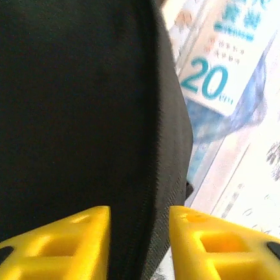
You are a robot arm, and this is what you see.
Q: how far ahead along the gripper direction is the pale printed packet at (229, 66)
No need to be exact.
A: About 5 in.
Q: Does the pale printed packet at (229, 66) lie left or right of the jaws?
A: Right.
